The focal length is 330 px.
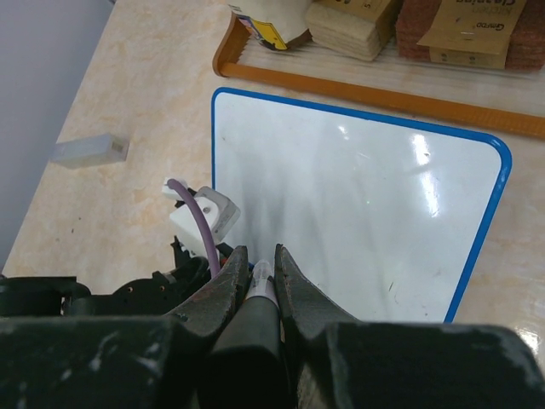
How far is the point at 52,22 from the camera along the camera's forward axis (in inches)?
29.00

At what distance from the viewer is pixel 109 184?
627 millimetres

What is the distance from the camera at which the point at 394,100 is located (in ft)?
1.312

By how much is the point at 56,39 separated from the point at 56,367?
94.6cm

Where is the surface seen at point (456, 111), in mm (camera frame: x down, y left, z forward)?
(-106, -204, 366)

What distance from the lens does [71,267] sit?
61.4 cm

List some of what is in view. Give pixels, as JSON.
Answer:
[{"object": "marker", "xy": [261, 285]}]

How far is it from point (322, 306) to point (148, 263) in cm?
50.5

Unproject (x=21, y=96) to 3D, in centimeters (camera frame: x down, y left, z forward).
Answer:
(-24.1, 54.6, 71.8)

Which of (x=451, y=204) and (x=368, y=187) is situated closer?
(x=451, y=204)

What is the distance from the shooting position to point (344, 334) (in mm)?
35

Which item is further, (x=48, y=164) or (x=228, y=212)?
(x=48, y=164)

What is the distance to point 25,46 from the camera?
0.705m

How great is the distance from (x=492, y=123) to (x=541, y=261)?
0.145 m

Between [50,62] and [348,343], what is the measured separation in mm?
943

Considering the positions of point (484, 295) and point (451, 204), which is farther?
point (484, 295)

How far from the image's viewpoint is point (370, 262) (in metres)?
0.322

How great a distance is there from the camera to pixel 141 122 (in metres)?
0.633
